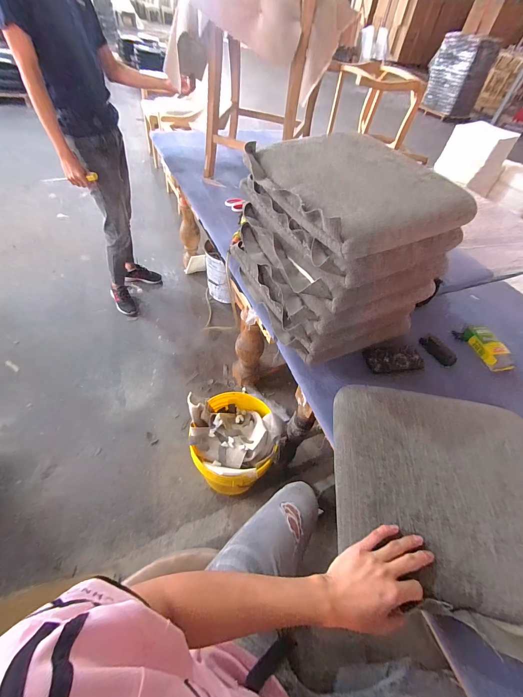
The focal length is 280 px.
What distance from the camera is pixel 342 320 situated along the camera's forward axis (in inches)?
24.74

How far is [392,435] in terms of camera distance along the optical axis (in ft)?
1.877

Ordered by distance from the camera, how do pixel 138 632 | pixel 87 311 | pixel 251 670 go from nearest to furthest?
pixel 138 632 < pixel 251 670 < pixel 87 311

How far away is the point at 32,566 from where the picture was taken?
973 millimetres

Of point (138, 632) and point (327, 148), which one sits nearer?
point (138, 632)

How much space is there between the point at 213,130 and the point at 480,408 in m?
1.419

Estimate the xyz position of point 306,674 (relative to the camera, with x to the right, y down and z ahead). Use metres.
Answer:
(0.098, 0.706, 0.609)

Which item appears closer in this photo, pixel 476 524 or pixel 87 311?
pixel 476 524

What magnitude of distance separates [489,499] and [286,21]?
1464mm

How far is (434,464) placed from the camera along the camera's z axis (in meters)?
0.549

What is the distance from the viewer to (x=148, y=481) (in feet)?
3.861

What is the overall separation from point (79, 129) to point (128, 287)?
0.801m

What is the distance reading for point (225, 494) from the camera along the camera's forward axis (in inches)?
45.35

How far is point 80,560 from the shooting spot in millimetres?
1005

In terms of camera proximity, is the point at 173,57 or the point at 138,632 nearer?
the point at 138,632

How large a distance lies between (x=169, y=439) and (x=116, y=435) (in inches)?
9.54

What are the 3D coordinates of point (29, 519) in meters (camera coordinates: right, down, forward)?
(-0.854, 0.631, 1.038)

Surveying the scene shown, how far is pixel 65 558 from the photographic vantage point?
998mm

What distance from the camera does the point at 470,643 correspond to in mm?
438

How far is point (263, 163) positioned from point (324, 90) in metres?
1.874

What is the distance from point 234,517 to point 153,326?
1.127m

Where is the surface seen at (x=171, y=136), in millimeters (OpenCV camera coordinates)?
(-502, -1177, 1566)

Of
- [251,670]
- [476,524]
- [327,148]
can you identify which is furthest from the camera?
[327,148]
